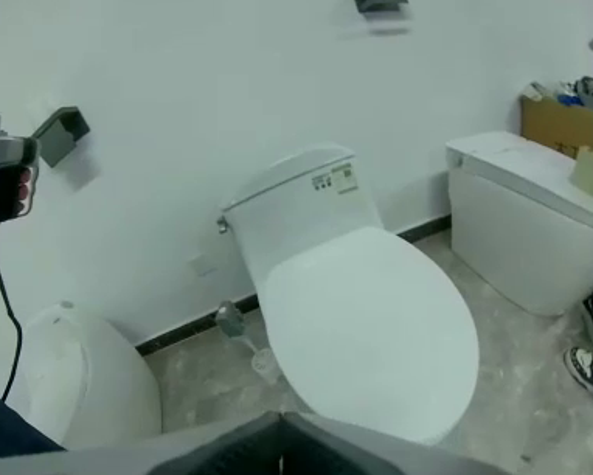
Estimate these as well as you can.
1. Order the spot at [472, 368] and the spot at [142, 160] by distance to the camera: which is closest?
the spot at [472, 368]
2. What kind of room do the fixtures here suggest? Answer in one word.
Bathroom
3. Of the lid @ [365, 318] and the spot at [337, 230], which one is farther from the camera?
the spot at [337, 230]
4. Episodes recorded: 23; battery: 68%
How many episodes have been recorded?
23 episodes
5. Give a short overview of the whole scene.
A white toilet with a sticker on its tank sits in the middle, on a grey floor in front of a white wall with a dark baseboard. Another white fixture stands on each side, and a cardboard box full of items is at the upper right. Part of a hand-held device shows at the left edge, and a black and white shoe at the right.
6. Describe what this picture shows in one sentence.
A white toilet with its lid down stands against a white wall, with other white bathroom fixtures on either side and a gripper at the bottom edge.
